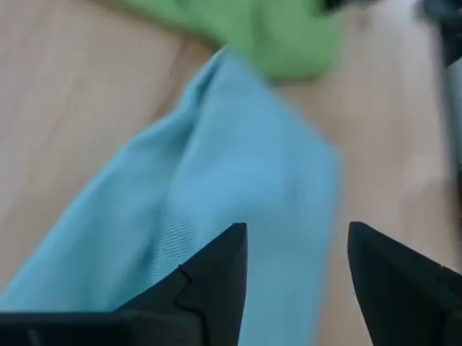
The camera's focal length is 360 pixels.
[request] How far in front of the tool tip does the cloth at (233, 165) sit along the tool axis, ignoring sideways offset? Roughly is fine.
[reply] 7 centimetres.
[request] Determine the lateral and vertical displacement of the end effector required to align it with the cloth at (233, 165) in the gripper frame. Roughly is fine.
[reply] 3 centimetres to the left; 0 centimetres up.
